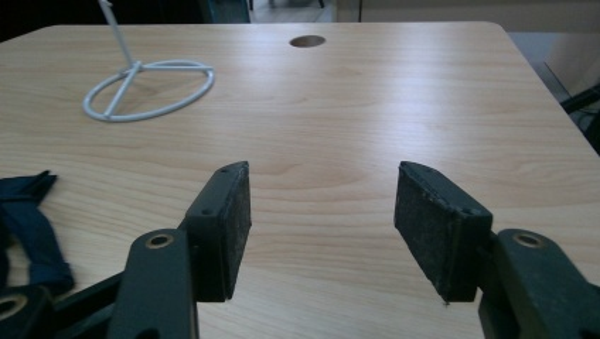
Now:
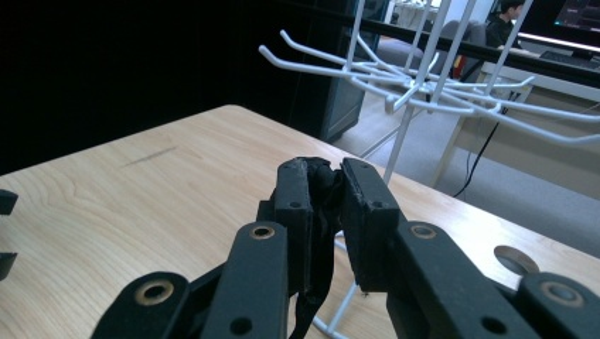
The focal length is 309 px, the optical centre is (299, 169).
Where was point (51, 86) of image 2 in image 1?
out of view
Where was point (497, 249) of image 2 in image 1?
[292, 39]
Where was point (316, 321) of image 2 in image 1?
[97, 115]
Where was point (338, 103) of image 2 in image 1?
hidden
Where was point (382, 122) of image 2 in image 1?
hidden
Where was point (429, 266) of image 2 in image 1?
on the gripper
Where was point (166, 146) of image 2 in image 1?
out of view
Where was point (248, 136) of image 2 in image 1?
[63, 41]
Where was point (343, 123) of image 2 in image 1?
hidden
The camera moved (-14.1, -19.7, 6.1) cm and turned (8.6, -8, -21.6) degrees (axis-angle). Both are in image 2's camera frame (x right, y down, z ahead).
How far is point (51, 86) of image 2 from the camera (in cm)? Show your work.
Same point in image 1: out of view, so can't triangulate
Estimated depth ≈ 90.5 cm
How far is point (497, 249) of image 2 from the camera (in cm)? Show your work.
Same point in image 1: (292, 39)
Lens distortion: small
With the camera's turn undone = (292, 39) rotated by (-8.6, 8, 21.6) degrees = (372, 102)
Shift in y = 102 - 249 = -147 px
Pixels from centre = 102 - 169 = -67 px
Depth = (focal length · move down - pixels from centre · move ahead) / shift = (309 · (-19.7) - (-67) · 6.1) / (-147) = (-6087.3 - (-408.7)) / (-147) = -5678.6 / (-147) = 38.6 cm
